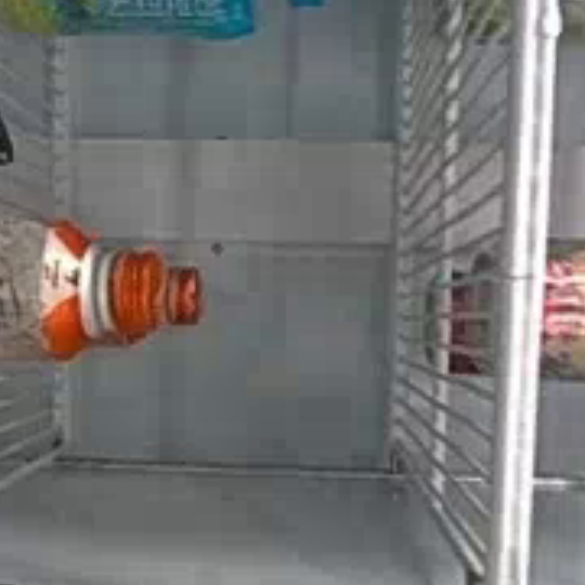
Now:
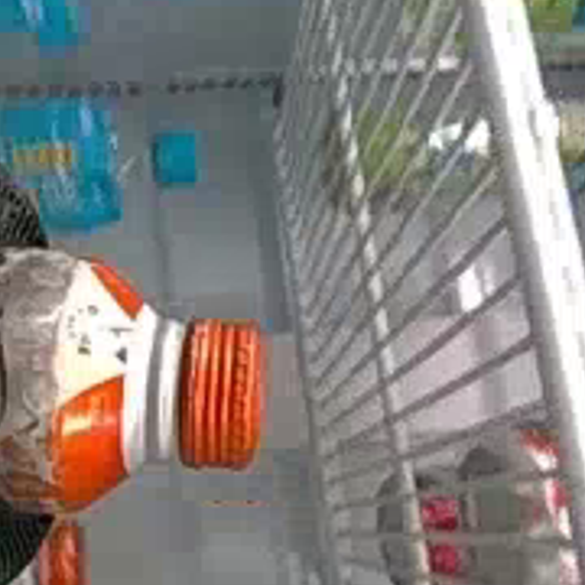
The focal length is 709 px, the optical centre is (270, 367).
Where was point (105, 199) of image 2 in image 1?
[245, 16]
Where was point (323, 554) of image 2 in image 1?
[388, 331]
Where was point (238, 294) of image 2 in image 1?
[355, 98]
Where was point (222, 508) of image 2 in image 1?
[311, 284]
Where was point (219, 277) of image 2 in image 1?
[337, 85]
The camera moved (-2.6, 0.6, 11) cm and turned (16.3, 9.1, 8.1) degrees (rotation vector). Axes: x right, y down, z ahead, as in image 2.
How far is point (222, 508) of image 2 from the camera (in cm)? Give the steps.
Match in image 1: (311, 284)
Lens distortion: small
With the camera's turn undone = (311, 284) rotated by (-16.3, -9.1, -8.1) degrees = (200, 490)
Shift in x = 200 − 222 = -22 px
Pixels from centre = 200 − 270 = -70 px
Depth = (focal length × move right − pixels from centre × move ahead) / shift = (709 × (-2.6) − (-70) × 11) / (-22) = (-1843.4 − (-770)) / (-22) = -1073.4 / (-22) = 48.8 cm
